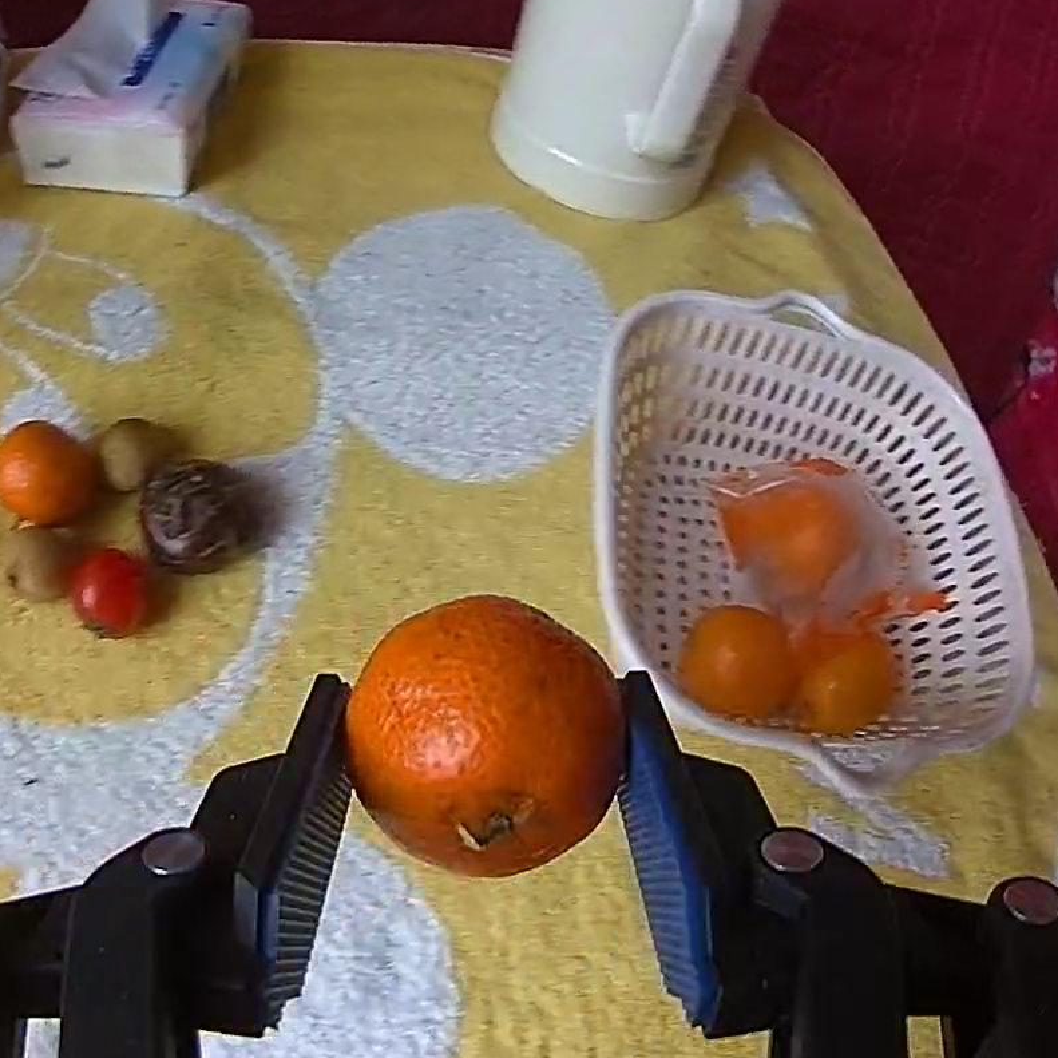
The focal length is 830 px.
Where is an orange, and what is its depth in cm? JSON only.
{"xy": [486, 722], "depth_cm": 9.6}
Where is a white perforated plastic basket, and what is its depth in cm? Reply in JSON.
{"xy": [708, 384], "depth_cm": 31.4}
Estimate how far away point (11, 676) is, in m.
0.24
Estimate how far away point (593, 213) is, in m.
0.41
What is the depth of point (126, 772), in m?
0.23
